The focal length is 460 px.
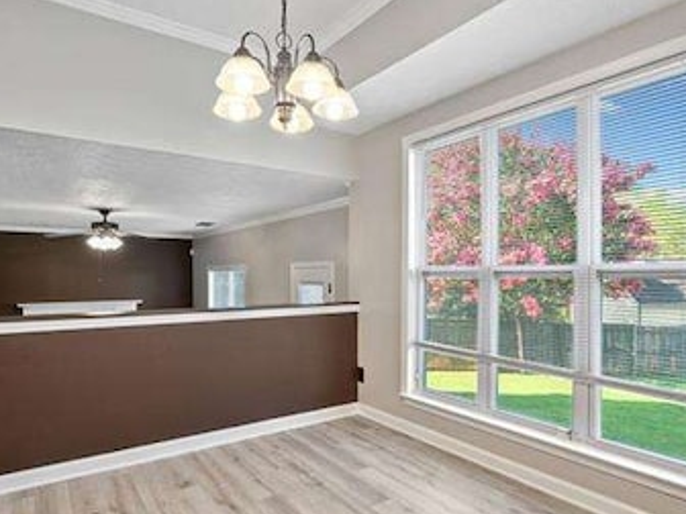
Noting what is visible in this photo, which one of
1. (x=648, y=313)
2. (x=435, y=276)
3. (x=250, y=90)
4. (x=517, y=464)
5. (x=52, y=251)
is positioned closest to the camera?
(x=250, y=90)

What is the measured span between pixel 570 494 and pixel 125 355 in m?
2.85

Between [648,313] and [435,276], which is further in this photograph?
[435,276]

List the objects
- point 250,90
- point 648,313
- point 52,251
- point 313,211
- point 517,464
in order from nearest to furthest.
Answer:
point 250,90 < point 648,313 < point 517,464 < point 313,211 < point 52,251

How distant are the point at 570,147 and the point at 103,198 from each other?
14.8ft

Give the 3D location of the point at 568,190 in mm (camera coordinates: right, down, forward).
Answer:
(1309, -380, 2631)

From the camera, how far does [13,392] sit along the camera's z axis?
9.18 feet

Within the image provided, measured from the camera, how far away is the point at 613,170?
2401mm

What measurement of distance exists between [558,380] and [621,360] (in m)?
0.42

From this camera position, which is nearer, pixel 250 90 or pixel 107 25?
pixel 250 90

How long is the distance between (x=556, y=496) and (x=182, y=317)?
2646mm

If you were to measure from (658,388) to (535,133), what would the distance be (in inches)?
62.2

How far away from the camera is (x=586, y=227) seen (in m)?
2.49

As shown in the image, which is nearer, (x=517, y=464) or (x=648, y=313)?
(x=648, y=313)

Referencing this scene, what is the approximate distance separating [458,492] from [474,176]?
2044 millimetres

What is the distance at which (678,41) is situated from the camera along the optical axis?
2066 millimetres

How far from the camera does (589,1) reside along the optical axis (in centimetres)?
211

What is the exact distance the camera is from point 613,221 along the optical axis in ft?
7.89

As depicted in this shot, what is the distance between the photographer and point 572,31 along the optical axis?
237cm

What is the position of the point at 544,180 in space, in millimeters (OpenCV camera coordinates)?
(1227, -462, 2772)

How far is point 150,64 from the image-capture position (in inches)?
123

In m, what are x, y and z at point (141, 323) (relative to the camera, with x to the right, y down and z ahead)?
(-1.37, 0.46, 3.24)

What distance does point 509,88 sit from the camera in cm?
289
